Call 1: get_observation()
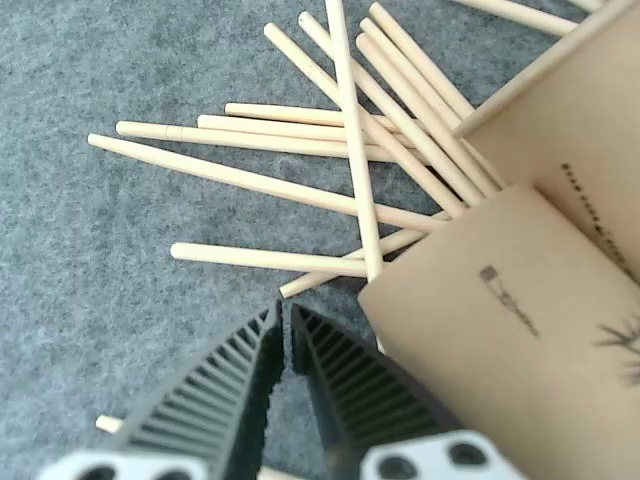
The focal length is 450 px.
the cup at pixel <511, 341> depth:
10 centimetres.
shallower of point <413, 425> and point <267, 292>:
Point <413, 425>.
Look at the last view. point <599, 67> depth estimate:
9 centimetres.
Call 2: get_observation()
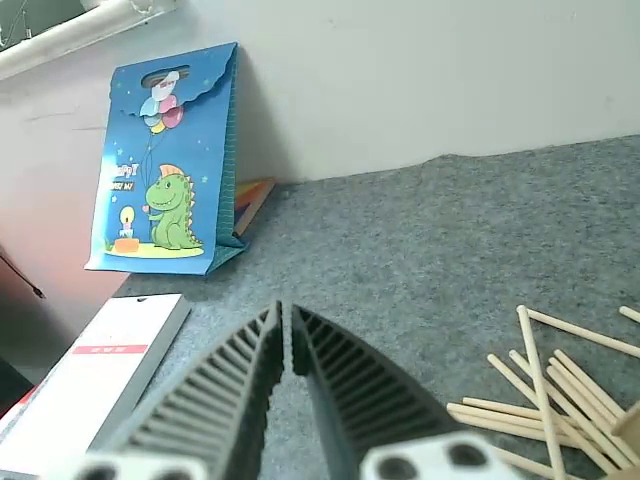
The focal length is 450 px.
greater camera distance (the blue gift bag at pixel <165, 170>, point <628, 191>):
The blue gift bag at pixel <165, 170>.
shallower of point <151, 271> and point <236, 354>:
Point <236, 354>.
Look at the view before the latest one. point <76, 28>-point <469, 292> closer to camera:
Point <469, 292>.
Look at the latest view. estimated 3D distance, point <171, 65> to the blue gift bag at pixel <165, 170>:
13 centimetres.
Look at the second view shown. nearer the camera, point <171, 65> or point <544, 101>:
Point <544, 101>.
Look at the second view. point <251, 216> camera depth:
57 centimetres.
